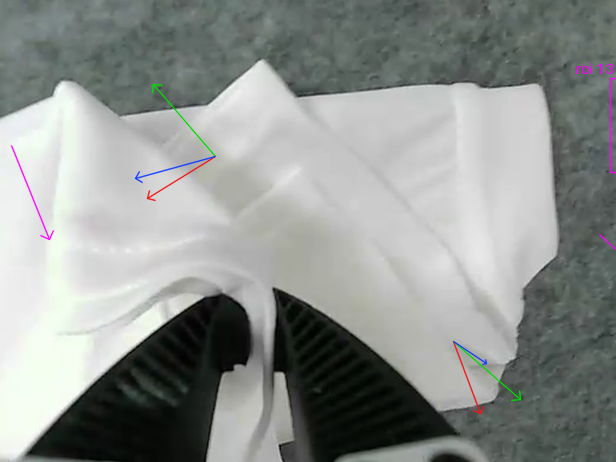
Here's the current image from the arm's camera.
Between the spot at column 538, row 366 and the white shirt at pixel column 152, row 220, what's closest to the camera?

The white shirt at pixel column 152, row 220.

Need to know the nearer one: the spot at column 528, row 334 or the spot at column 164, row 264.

The spot at column 164, row 264.

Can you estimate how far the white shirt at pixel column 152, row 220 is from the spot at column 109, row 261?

16 millimetres.

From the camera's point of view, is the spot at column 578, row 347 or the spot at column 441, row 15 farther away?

The spot at column 578, row 347.

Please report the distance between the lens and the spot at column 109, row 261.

141 millimetres.

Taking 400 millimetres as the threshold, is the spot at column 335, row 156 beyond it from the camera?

Nope.

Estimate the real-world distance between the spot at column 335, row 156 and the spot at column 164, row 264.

59 millimetres.

